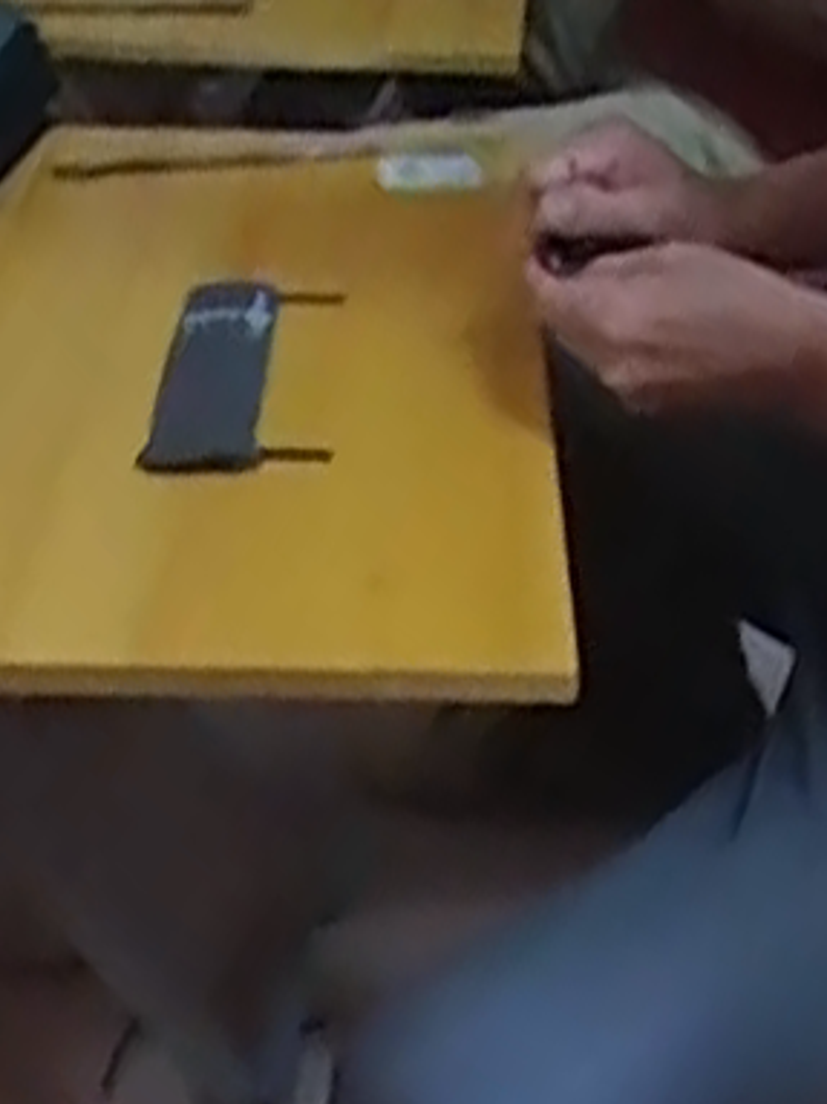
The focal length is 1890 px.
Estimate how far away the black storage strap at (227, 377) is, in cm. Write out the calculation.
Endpoints: (135, 456), (331, 456)
True span ≈ 9.2 cm
Span in the image = 331 − 135 = 196 px
Depth = focal length × true span / span in the image = 1890 × 9.2 / 196 = 88.7 cm
